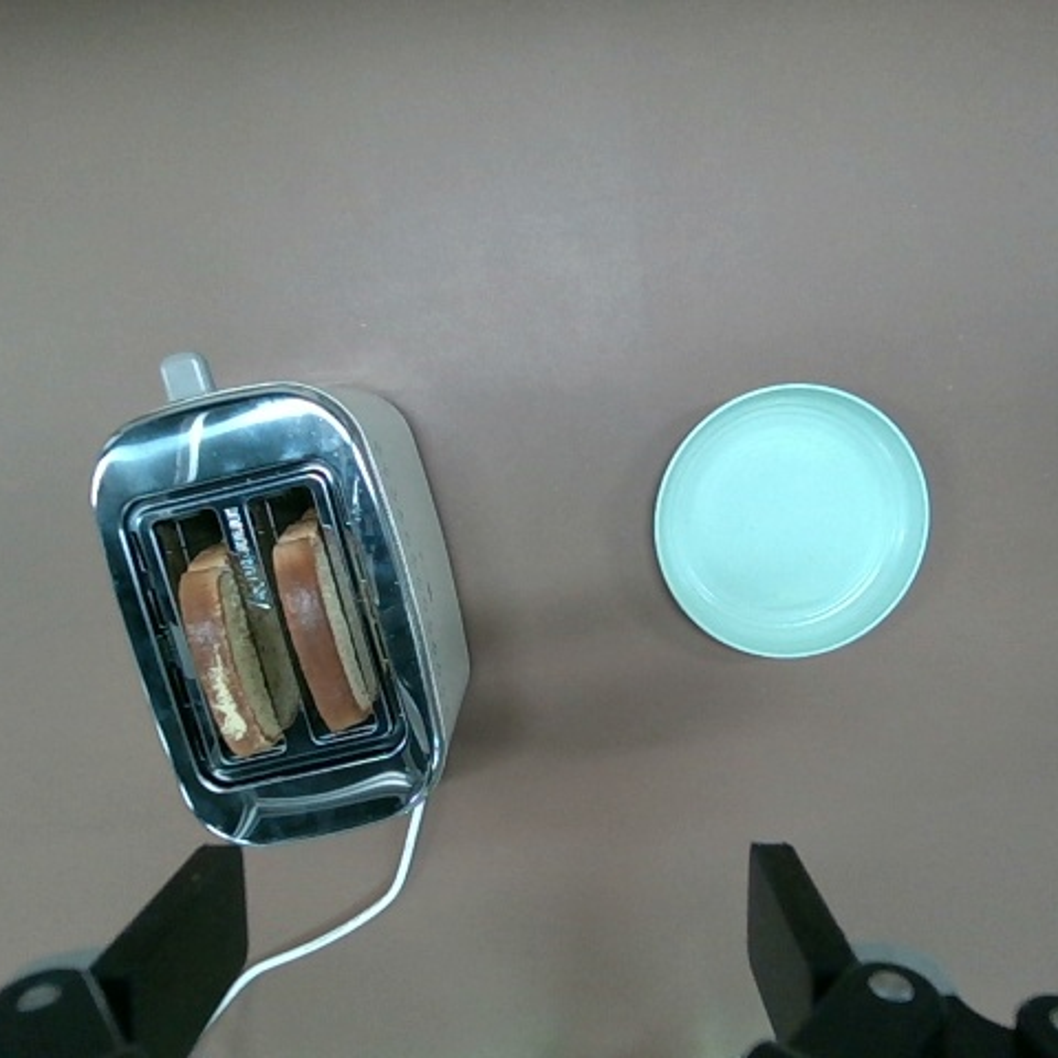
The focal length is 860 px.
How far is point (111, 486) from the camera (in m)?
0.442
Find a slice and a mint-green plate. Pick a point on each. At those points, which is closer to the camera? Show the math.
Slice: pixel (338, 673), depth ~ 41.7 cm
Mint-green plate: pixel (794, 497), depth ~ 62.5 cm
Comparison: 41.7 < 62.5
Closer to the camera: slice
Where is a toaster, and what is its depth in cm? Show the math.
Location: (225, 468)
Opposite edges: (233, 388), (347, 828)
Size in the image = sqrt((347 - 233)**2 + (828 - 388)**2) = 455 px
Real size ~ 24.7 cm
Depth = focal length * real size / size in the image = 860 * 24.7 / 455 = 46.7 cm
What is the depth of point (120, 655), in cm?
64.4
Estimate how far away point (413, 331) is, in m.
0.610
